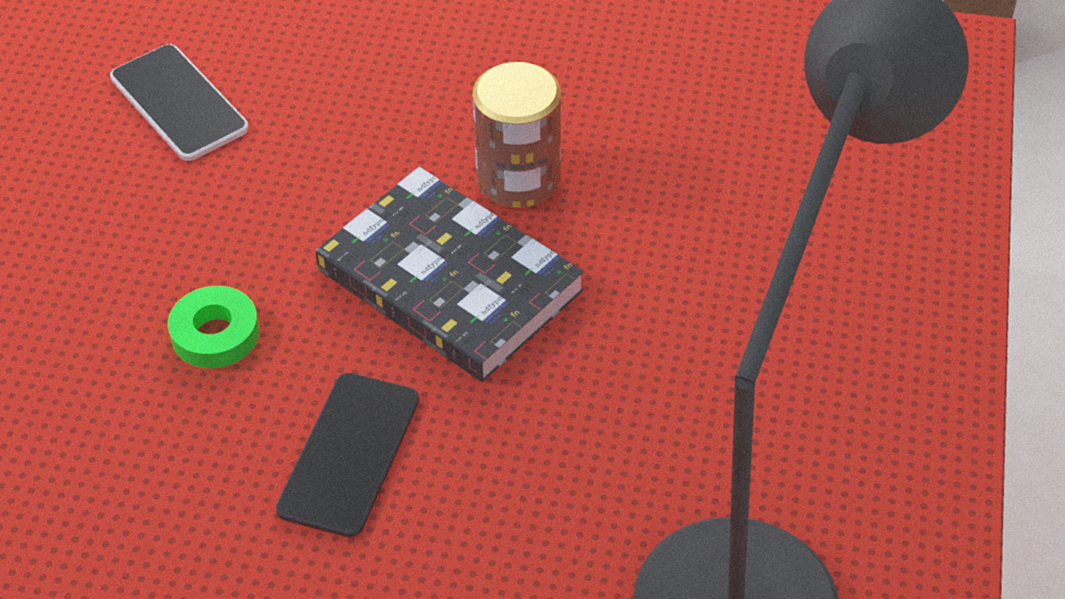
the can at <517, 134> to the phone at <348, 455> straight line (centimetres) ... 31
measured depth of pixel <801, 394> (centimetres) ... 146
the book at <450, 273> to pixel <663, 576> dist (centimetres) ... 33
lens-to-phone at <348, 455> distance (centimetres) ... 141
